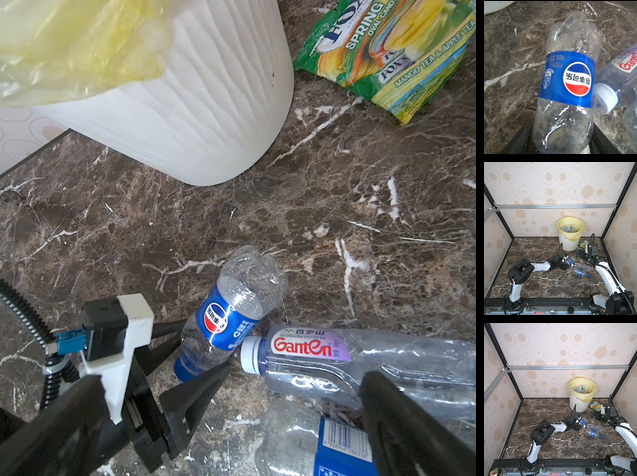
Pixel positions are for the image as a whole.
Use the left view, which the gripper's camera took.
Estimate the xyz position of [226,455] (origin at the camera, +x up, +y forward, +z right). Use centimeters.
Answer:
(-21.7, 28.6, -1.3)

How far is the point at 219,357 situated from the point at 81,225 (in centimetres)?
35.4

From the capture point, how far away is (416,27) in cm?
23.8

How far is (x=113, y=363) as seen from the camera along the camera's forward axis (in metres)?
0.187

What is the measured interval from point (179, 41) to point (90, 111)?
0.079 meters

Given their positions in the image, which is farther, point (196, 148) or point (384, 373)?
point (196, 148)

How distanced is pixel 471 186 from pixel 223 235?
243mm

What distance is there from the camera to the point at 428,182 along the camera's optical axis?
24.5 cm

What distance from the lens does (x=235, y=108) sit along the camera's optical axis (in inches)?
9.51

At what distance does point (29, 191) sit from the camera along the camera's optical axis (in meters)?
0.569

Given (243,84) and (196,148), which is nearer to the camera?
(243,84)

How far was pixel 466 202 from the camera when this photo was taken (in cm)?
23.1

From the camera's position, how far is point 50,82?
0.144 metres

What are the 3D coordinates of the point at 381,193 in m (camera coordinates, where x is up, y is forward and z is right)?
(0.040, 0.261, 0.138)

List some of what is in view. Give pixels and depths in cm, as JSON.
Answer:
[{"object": "Ganten bottle", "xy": [366, 362], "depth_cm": 20.0}]

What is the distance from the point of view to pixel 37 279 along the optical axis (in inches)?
19.62

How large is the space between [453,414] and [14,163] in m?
0.897

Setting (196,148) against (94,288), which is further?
(94,288)
